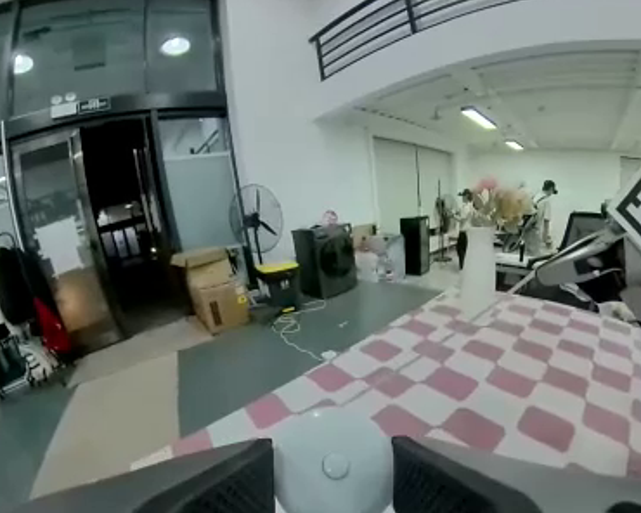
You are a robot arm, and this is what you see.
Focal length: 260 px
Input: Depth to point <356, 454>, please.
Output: About 6.9 cm.
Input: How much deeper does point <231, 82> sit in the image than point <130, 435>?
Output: Around 188.0 cm deeper.
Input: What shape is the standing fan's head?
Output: Round
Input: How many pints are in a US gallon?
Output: There are 8 pints in a US gallon.
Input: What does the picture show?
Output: A gripper is over a table with a checked cloth in a large white-walled room, with a doorway, a standing fan and boxes along the left and people in the background.
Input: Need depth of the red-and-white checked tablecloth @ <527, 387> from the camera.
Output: It's 33.4 cm away.
